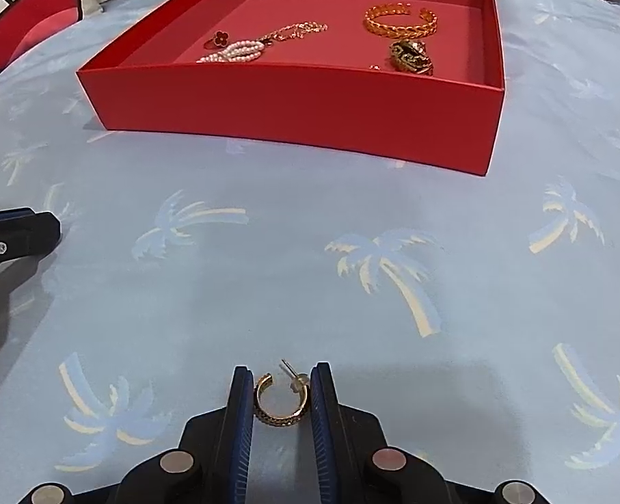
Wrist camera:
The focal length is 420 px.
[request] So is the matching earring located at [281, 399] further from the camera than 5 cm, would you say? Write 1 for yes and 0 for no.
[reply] 1
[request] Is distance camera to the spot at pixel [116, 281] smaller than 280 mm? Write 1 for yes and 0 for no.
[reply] 1
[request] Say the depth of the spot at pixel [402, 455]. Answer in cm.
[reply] Roughly 7.7 cm
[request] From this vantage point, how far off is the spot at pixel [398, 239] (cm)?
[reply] Roughly 16.8 cm
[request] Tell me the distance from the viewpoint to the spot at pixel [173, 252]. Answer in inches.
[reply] Roughly 6.8 in
